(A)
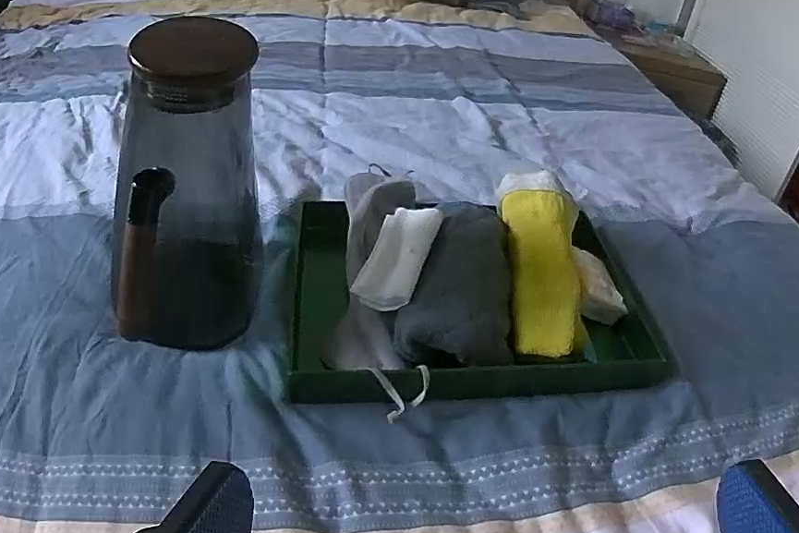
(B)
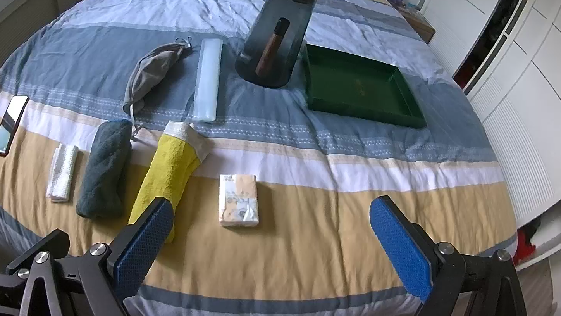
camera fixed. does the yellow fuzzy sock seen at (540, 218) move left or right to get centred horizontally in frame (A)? left
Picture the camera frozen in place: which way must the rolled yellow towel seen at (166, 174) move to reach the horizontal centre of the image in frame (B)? right
